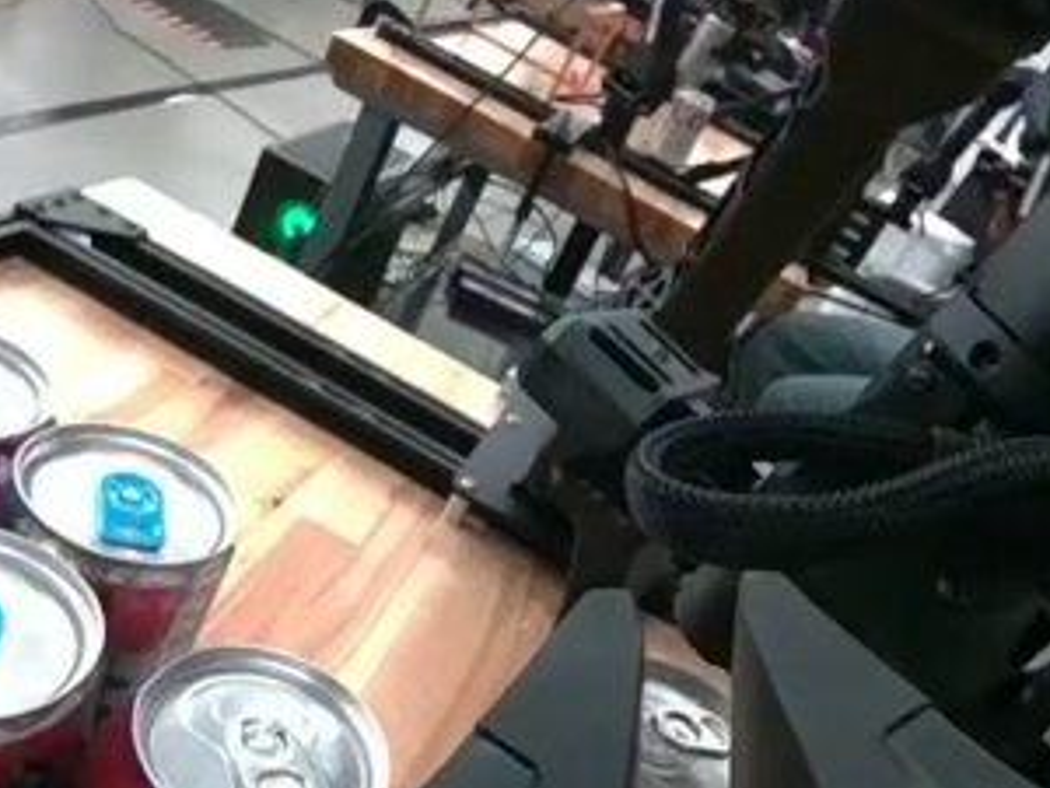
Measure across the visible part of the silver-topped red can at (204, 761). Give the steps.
Real span ≈ 6.0 cm
Opposite edges: (89, 761), (386, 761)
Apparent span = 386 - 89 = 297 px
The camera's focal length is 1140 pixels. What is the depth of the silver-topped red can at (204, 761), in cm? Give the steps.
Depth = focal length × real span / apparent span = 1140 × 6.0 / 297 = 23.0 cm
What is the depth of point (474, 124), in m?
1.666
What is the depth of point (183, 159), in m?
3.331
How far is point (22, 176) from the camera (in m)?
2.787
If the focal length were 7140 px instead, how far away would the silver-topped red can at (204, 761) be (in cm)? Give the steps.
Depth = focal length × real span / apparent span = 7140 × 6.0 / 297 = 144.2 cm
